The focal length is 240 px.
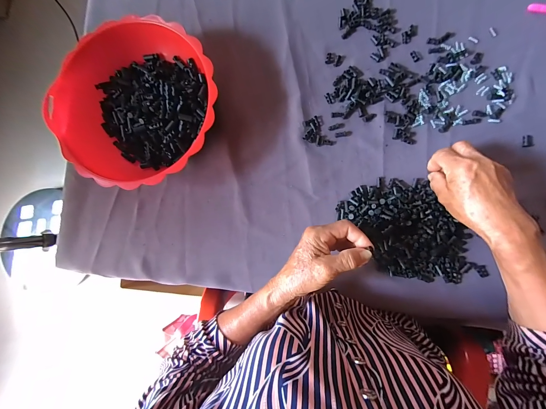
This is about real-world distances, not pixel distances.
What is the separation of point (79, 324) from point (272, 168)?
162.2 centimetres

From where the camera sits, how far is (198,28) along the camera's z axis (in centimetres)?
40.4

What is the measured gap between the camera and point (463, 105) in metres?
0.361

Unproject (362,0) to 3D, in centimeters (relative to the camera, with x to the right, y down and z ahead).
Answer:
(14.1, -32.2, 38.4)

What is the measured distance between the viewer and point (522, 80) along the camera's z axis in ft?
1.165

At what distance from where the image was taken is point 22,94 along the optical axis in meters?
1.234

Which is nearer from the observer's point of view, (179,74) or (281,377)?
(281,377)

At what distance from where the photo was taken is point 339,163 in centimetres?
37.6

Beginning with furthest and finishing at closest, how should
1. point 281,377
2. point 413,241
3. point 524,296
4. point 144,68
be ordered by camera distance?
point 144,68
point 413,241
point 524,296
point 281,377

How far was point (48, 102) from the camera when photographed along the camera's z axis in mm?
346

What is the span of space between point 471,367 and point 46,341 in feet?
5.626

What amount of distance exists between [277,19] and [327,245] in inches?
14.75

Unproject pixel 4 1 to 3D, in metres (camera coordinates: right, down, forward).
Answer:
(-1.112, -0.843, 1.008)

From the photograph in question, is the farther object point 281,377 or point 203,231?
point 203,231

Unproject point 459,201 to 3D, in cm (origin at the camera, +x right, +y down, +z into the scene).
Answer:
(22.0, -0.3, 28.6)

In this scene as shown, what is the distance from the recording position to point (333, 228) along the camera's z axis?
278mm

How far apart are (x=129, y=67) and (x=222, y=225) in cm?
29.3

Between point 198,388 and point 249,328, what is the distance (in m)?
0.081

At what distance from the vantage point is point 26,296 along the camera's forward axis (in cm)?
106.1

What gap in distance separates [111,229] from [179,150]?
0.193 meters

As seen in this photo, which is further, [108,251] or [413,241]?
[108,251]

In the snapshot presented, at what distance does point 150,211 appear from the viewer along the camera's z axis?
1.331 ft

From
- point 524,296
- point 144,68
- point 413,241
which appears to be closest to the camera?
point 524,296
